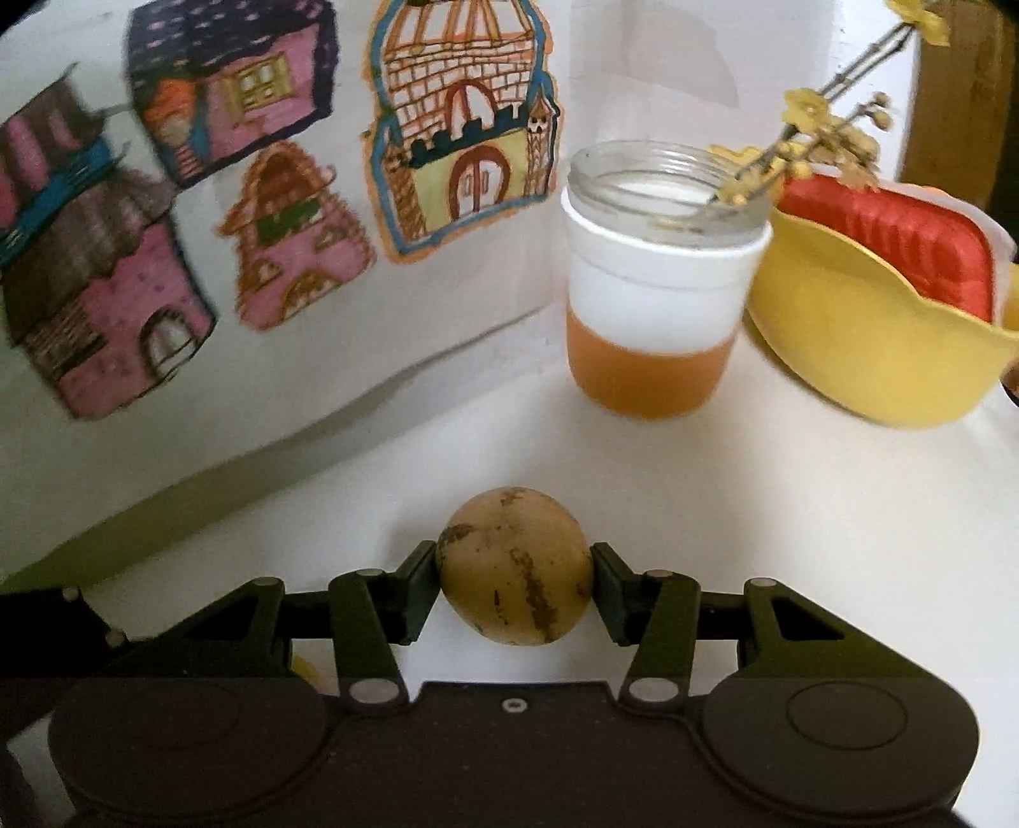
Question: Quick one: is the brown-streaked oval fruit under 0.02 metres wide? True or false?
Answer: False.

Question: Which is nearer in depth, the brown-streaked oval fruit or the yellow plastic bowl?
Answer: The brown-streaked oval fruit.

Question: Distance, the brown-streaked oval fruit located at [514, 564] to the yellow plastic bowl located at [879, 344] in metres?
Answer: Approx. 0.170 metres.

